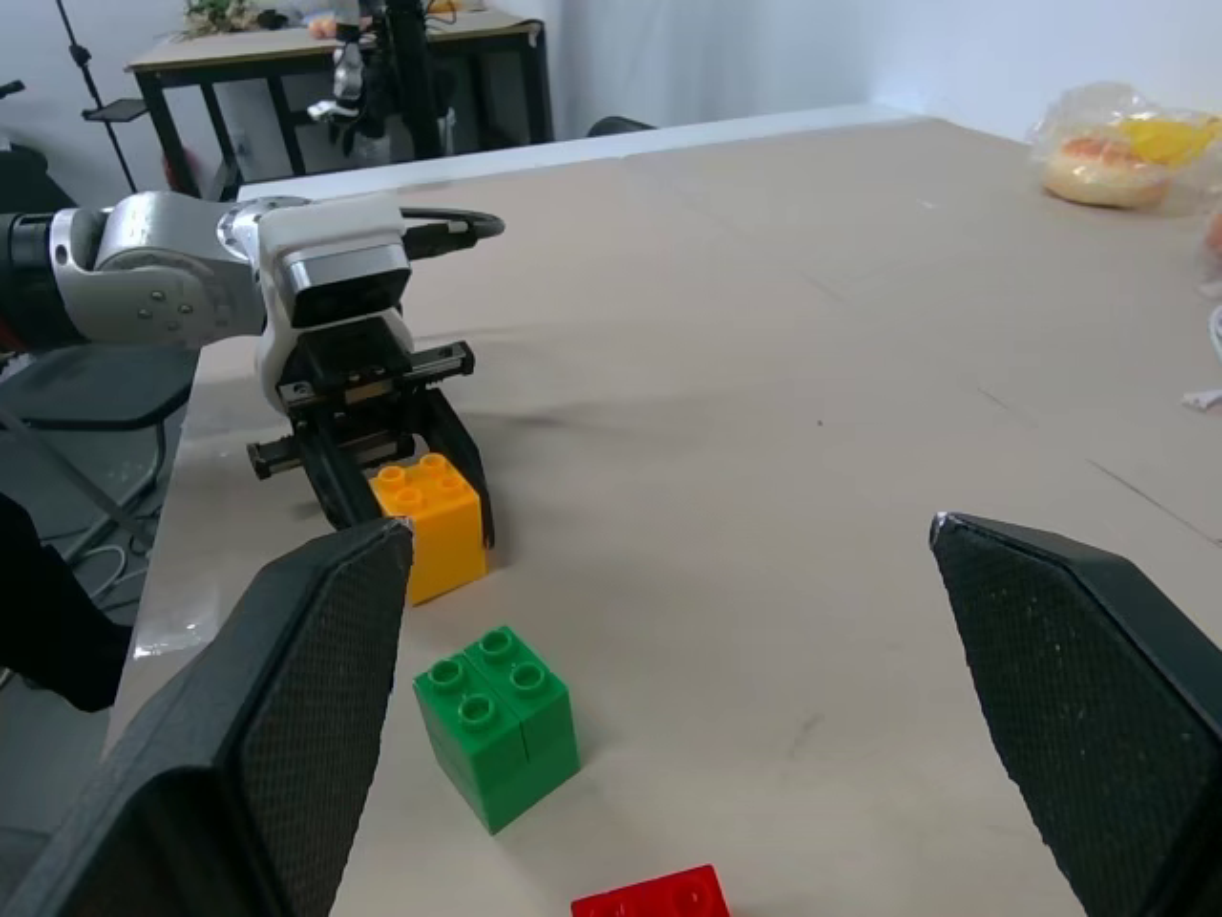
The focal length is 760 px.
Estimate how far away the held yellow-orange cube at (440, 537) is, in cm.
27.6
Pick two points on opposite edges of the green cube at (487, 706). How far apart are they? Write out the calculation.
Real span ≈ 4.7 cm
Opposite edges: (449, 656), (551, 790)
Span in pixels = √((551 − 449)² + (790 − 656)²) = 168 px
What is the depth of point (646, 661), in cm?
24.4
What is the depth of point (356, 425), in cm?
30.8
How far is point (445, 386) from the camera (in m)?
0.402
